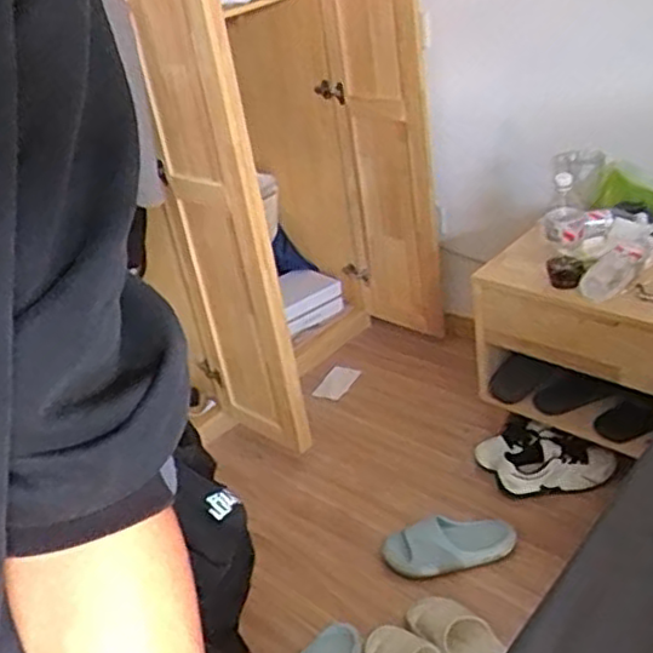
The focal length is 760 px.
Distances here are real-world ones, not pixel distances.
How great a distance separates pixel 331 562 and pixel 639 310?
80.4 centimetres

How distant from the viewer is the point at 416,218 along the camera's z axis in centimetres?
207.2

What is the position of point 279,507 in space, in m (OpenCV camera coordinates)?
(-0.111, 0.422, 1.795)

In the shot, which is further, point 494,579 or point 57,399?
point 494,579

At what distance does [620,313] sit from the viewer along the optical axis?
4.499 ft

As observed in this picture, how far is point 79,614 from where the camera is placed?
0.343 m

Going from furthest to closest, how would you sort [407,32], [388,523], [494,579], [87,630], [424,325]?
[424,325] > [407,32] > [388,523] > [494,579] > [87,630]

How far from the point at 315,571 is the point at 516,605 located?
413 millimetres

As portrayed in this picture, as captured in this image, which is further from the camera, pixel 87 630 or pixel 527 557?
pixel 527 557

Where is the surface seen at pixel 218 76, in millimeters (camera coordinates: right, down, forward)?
(-212, -491, 1495)

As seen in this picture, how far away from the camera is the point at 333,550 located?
1.665 m

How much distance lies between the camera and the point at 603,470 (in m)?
1.618

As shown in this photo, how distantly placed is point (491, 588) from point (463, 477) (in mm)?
316

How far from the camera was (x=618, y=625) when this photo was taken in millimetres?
941

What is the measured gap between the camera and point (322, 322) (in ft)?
7.627

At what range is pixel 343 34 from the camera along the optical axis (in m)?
2.128

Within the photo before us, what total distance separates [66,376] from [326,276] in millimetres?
2159

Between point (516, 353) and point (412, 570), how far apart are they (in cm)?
49.9

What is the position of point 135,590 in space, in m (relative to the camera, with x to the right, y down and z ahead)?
(-0.086, 0.119, 0.345)

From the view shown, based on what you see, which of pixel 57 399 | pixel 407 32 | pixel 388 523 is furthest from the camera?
pixel 407 32

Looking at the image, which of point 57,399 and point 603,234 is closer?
point 57,399

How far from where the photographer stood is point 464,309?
2121 mm

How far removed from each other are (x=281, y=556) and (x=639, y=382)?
0.823 m
